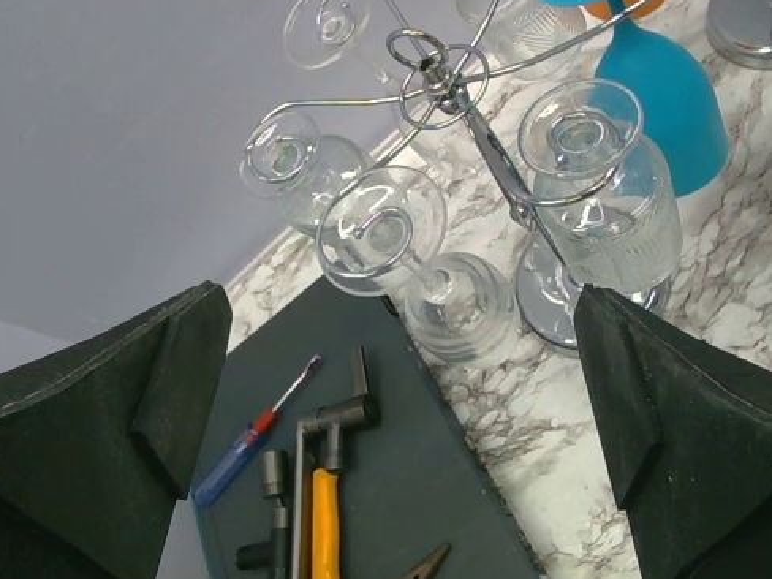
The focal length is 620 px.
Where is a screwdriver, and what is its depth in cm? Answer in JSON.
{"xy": [253, 435], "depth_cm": 63.4}
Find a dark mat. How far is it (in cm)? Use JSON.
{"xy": [408, 499], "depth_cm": 54.7}
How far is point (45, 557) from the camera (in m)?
0.081
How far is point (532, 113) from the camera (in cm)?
29.6
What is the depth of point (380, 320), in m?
0.644
